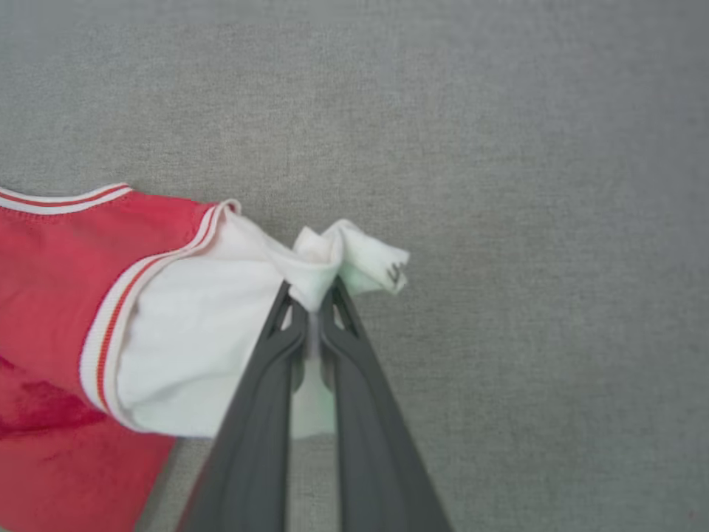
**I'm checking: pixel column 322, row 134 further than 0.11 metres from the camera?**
Yes.

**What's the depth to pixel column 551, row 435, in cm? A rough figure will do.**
18 centimetres.

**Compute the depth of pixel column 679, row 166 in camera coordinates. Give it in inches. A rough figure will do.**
8 inches.

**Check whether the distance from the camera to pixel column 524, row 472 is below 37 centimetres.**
Yes.

